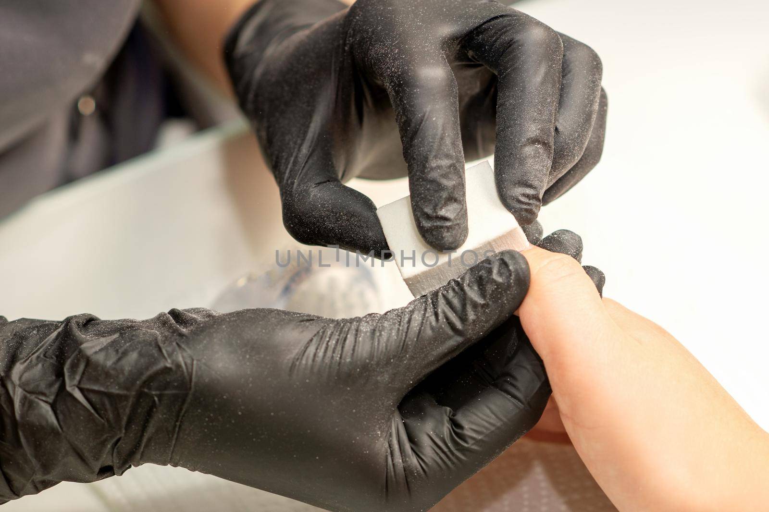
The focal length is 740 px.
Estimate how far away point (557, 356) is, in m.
0.20
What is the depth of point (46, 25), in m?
0.27
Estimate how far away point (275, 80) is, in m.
0.28
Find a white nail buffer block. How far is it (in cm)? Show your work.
Pixel: (474, 249)
Edges: (395, 260), (509, 212)
Apparent size = sqrt((509 - 395)**2 + (260 - 212)**2) = 124 px
Physical size ~ 3.7 cm
Distance from the camera = focal length * physical size / apparent size = 740 * 3.7 / 124 = 22.1 cm
